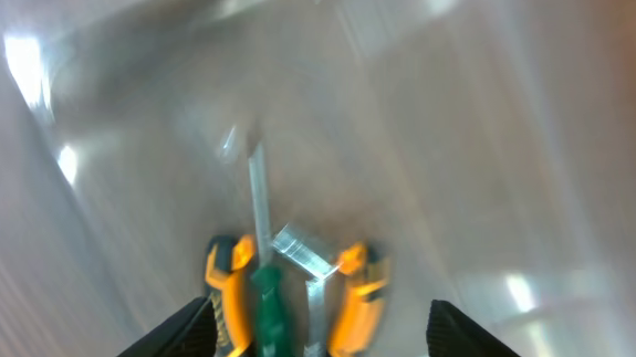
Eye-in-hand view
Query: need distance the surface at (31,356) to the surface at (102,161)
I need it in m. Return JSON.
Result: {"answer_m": 0.108}
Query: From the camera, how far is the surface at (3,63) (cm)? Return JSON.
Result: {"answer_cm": 16.5}
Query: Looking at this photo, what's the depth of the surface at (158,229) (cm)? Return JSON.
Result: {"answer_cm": 17.4}
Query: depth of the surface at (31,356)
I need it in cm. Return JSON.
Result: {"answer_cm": 18.1}
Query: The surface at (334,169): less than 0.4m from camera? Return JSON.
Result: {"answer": true}
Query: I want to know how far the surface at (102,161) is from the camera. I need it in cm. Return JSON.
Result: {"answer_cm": 17.0}
